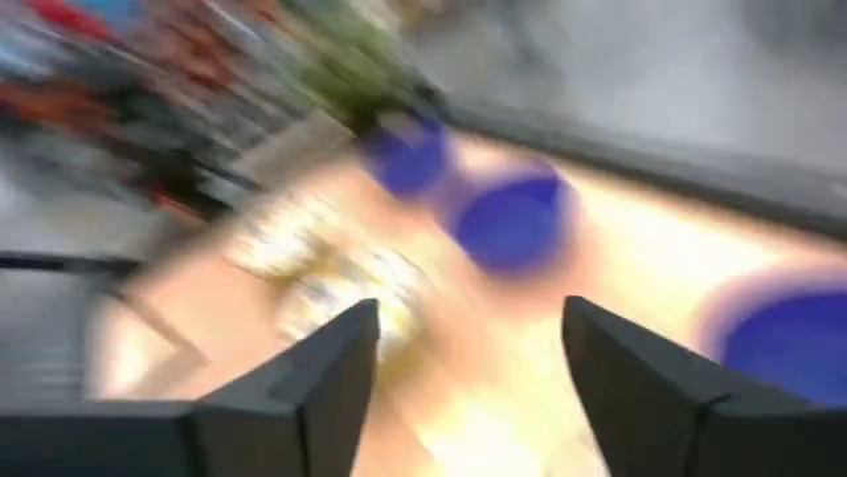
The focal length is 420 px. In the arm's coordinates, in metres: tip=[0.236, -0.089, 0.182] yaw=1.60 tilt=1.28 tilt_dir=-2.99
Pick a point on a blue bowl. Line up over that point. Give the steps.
Blue bowl: at (786, 342)
Where the gripper would land: below the picture
Offset right in the picture ≈ 0.143 m
Offset up in the picture ≈ 0.083 m
Picture right, in the arm's axes = (cos(yaw), sin(yaw)) = (cos(1.60), sin(1.60)) = (-0.029, 1.000)
Picture up, in the arm's axes = (-sin(yaw), cos(yaw)) = (-1.000, -0.029)
Move = offset right × picture right + offset up × picture up = 0.143 × (-0.029, 1.000) + 0.083 × (-1.000, -0.029) = (-0.087, 0.141) m
New position = tip + move = (0.236, -0.089) + (-0.087, 0.141) = (0.149, 0.052) m
Length of the move = √((-0.087)² + 0.141²) = 0.166 m
Lined up already (within 0.02 m)? 0.166 ≥ 0.02, so no
